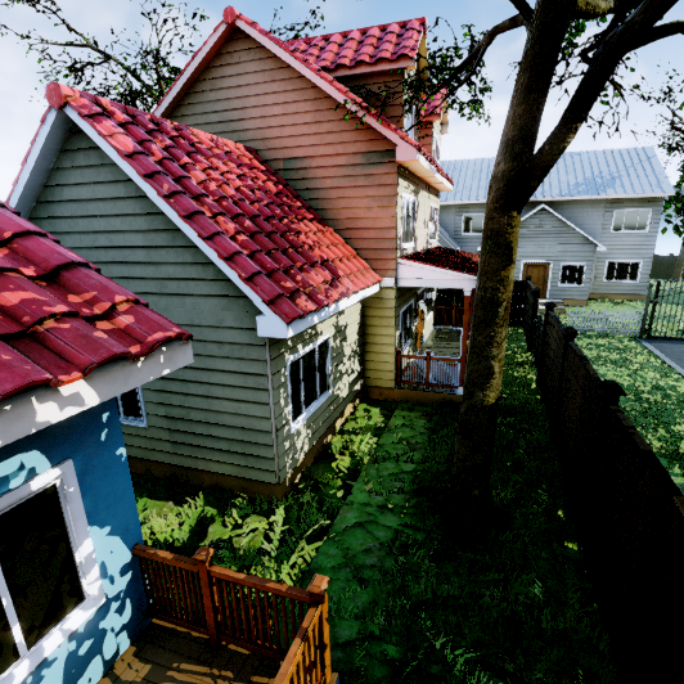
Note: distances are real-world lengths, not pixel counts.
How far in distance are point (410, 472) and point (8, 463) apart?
6491mm

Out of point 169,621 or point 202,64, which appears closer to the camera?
point 169,621

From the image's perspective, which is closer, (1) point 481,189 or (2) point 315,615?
(2) point 315,615

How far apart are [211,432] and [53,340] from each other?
4.92 metres

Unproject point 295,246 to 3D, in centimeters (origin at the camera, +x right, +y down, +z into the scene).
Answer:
(-91, -184, 809)

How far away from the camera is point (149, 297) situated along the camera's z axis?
703cm

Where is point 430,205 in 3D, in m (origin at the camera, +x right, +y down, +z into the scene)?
(3.17, -4.90, 14.93)

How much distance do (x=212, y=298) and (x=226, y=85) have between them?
7251mm

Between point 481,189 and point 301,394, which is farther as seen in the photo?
point 481,189

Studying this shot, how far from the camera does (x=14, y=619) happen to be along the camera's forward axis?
9.58 ft

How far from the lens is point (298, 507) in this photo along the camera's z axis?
7.19 meters

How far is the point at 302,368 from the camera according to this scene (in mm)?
7808

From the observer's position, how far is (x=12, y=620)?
2.90 m

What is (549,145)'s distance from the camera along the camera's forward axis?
190 inches

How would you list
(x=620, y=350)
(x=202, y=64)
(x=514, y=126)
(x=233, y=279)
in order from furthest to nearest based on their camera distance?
(x=620, y=350) > (x=202, y=64) > (x=233, y=279) > (x=514, y=126)

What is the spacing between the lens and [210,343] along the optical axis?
6.83m

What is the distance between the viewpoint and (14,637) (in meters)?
2.92

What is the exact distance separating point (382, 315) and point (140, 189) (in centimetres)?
628

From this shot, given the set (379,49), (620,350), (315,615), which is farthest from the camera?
(620,350)

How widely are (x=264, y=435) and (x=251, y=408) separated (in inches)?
20.2

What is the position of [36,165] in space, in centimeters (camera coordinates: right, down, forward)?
(-487, -281, 680)

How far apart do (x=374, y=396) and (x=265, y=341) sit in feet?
19.0

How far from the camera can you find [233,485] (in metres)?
7.48
